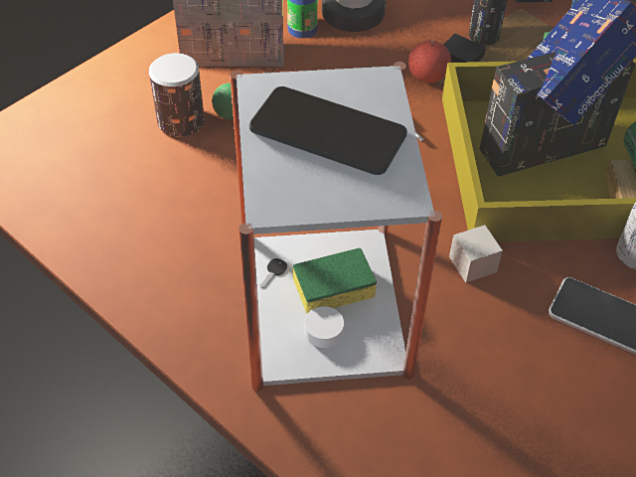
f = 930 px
Looking at this photo, what's the depth of the box located at (464, 50)? No need to be exact. Reply in plain English.

Seen from the camera, the box located at (464, 50) lies at a depth of 155 cm.

What is the true 3D distance from the key located at (274, 269) to the box located at (464, 50)? No need to be exact. Reply in plain English.

Measured point to point, the key located at (274, 269) and the box located at (464, 50) are 55 cm apart.

Along the viewing direction, how far away is the cylinder located at (324, 327)? No need to be exact. Reply in plain English.

Relative to the camera, the cylinder located at (324, 327) sits at a depth of 118 cm.

Which one is farther, camera-wise: the key located at (274, 269) or pixel (633, 84)? Reply in plain English.

Out of the key located at (274, 269) and pixel (633, 84), the one further from the camera is pixel (633, 84).

Roughly how far is pixel (106, 198) from the cylinder located at (324, 327) in the actual scene? No need to be exact. Reply in plain English.

The estimated distance from the cylinder located at (324, 327) to pixel (106, 198) is 40 cm.

Looking at this photo, what's the depth of pixel (338, 276)? No need to be exact. Reply in plain English.

Looking through the camera, pixel (338, 276) is about 122 cm away.

For the log: distance between pixel (633, 84) and pixel (593, 192)? No need to be exact. Reply in plain English.

Pixel (593, 192) lies at a distance from pixel (633, 84) of about 23 cm.

